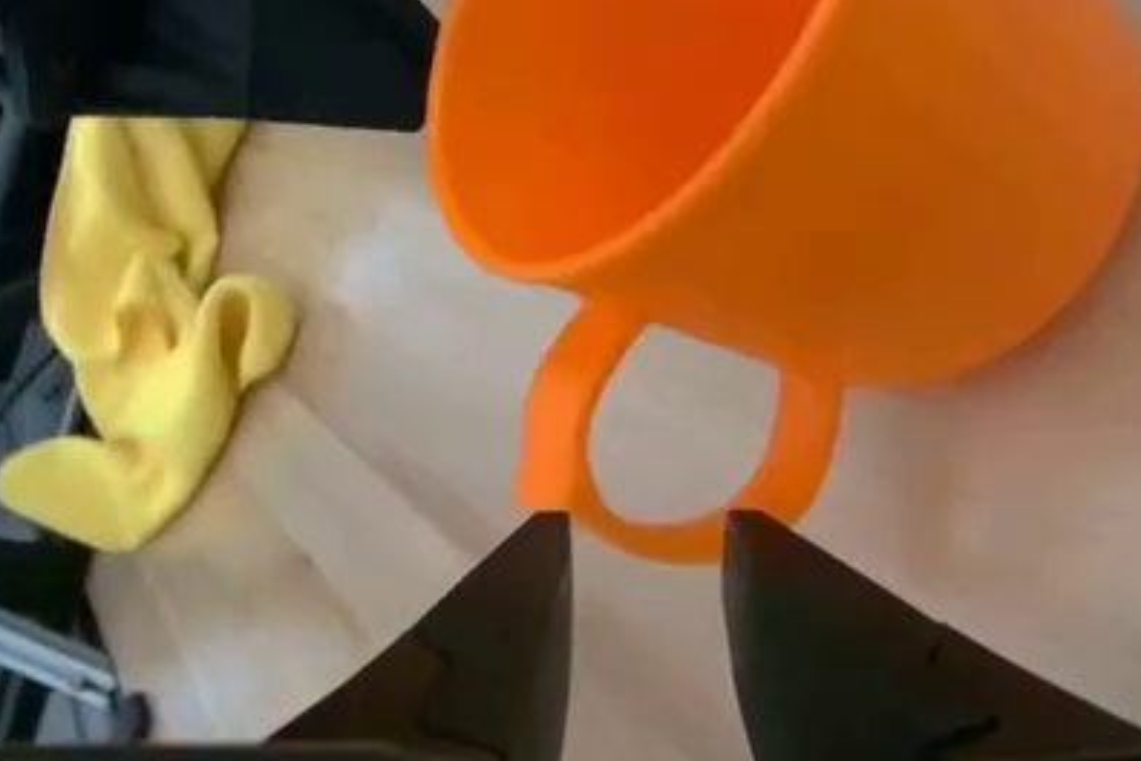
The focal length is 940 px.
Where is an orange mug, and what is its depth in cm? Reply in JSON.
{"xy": [788, 110], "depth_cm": 9.9}
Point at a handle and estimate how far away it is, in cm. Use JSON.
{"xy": [557, 485], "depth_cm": 14.2}
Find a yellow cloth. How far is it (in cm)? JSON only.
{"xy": [165, 341], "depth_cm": 47.3}
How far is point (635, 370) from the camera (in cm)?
24.2
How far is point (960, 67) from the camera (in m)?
0.11
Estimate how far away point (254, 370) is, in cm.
41.4
